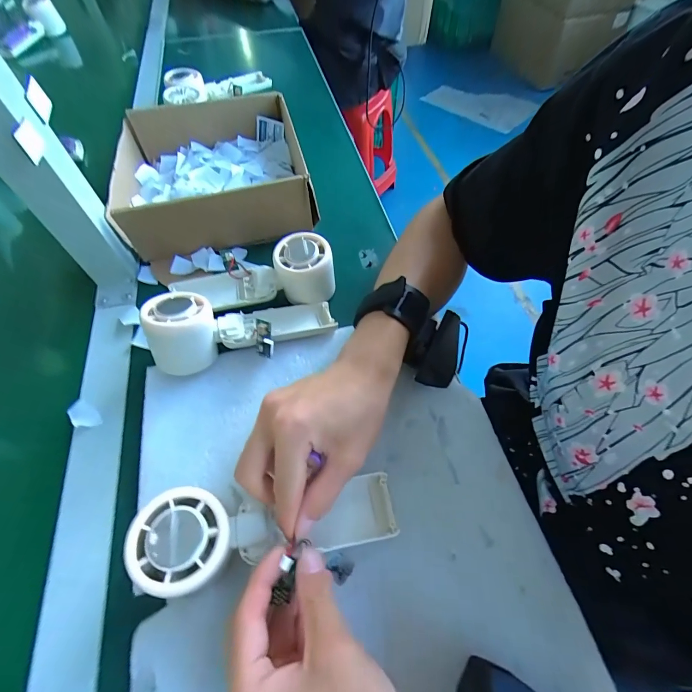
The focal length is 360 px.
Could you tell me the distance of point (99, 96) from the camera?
897 mm

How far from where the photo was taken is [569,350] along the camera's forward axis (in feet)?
0.786

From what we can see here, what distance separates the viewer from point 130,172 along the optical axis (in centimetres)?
43.4

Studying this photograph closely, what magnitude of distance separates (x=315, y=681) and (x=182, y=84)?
2.276 ft

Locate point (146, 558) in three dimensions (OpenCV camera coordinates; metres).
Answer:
(-0.112, 0.119, 0.202)

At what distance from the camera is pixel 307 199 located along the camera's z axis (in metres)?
0.391

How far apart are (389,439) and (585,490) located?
5.74 inches

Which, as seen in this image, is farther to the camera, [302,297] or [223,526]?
[302,297]

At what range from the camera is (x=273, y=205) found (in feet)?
1.276

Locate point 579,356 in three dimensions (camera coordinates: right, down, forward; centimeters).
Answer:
(15.4, 0.7, 23.8)

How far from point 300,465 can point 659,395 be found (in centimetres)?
21.9

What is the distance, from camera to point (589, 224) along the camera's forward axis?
20.6 cm

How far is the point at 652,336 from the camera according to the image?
0.211 metres

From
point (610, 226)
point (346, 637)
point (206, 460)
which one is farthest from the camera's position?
point (206, 460)

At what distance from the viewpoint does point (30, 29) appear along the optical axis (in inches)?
29.54

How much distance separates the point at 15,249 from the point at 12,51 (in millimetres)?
612

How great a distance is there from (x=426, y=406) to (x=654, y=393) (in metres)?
0.149

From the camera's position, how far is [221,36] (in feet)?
3.574

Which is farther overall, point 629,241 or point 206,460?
point 206,460

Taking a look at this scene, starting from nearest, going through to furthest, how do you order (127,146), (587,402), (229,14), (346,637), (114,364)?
(346,637), (587,402), (114,364), (127,146), (229,14)

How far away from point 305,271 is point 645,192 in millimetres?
244

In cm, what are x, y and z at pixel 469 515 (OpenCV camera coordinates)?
(9.0, 12.4, 26.3)

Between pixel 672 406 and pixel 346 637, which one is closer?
pixel 346 637
